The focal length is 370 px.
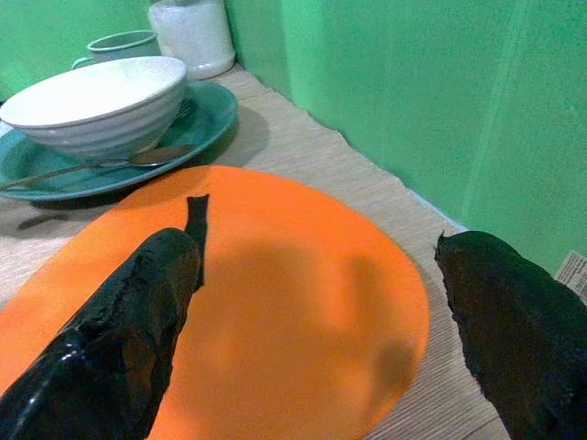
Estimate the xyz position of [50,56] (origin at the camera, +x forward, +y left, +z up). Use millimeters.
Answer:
(545, 356, 238)

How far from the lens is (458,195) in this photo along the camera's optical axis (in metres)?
0.231

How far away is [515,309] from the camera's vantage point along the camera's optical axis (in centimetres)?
6.9

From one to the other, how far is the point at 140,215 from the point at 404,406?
206 millimetres

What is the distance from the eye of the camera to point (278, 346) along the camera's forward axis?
17.7 cm

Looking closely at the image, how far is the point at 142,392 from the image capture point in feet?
0.221

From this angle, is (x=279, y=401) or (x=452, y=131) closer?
(x=279, y=401)

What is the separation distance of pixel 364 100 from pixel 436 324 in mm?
176

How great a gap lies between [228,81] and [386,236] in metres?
0.375

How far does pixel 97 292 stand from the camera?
69 millimetres

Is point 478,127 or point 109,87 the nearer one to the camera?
point 478,127

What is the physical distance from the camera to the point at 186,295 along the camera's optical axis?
9.3 centimetres

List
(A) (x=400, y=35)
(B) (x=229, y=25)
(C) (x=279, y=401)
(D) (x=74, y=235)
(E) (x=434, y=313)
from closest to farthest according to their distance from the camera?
(C) (x=279, y=401) → (E) (x=434, y=313) → (A) (x=400, y=35) → (D) (x=74, y=235) → (B) (x=229, y=25)

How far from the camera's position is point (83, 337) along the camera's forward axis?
58mm

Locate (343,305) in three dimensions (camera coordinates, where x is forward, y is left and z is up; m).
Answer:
(0.189, -0.026, -0.046)

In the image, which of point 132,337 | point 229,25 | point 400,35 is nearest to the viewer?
point 132,337

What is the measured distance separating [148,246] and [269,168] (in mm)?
231

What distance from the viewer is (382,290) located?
19.0cm

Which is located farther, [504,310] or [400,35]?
[400,35]

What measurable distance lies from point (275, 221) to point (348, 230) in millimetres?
50

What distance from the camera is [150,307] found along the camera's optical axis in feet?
0.236

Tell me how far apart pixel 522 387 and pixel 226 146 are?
31.6cm

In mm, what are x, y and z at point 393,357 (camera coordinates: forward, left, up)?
(161, -45, -61)
